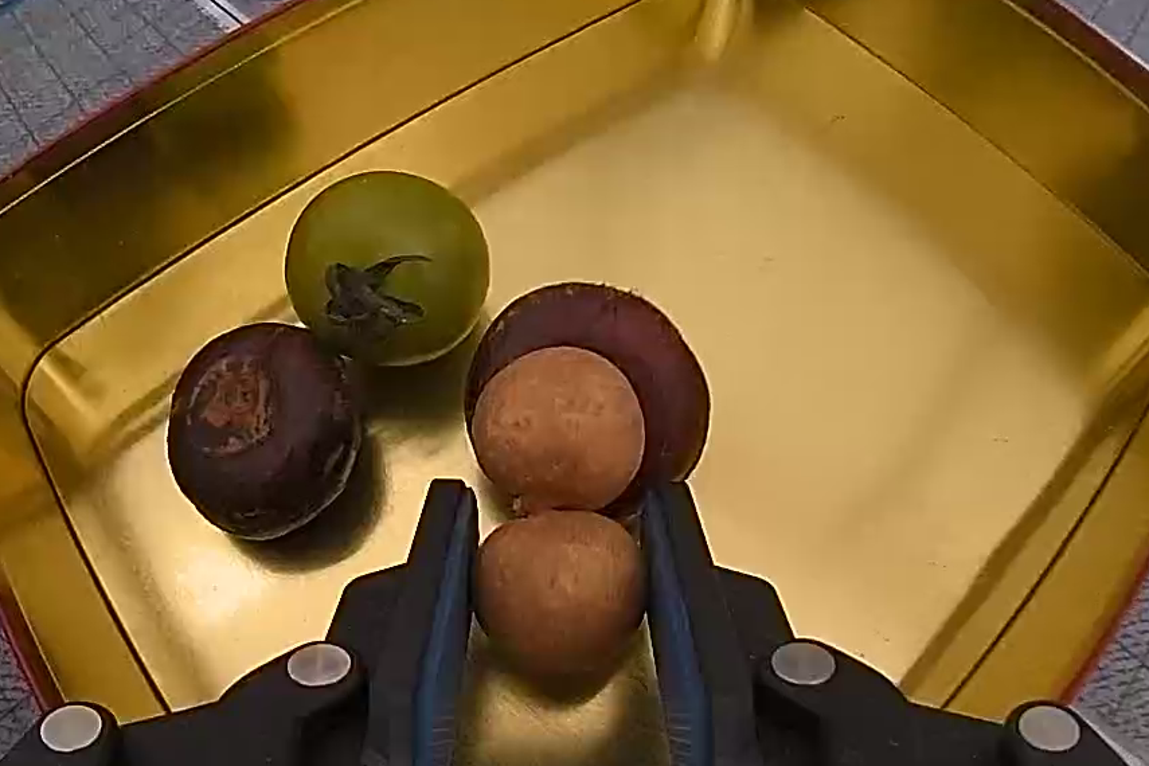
A gripper closing on the green tomato seen at x=386, y=260 needs an opening of about 1.5 inches.
The distance from the camera to the dark fruit seen at x=266, y=411 is 5.2 inches.
As the crow flies, the green tomato seen at x=386, y=260 to the dark fruit seen at x=266, y=411 is 1.3 inches.
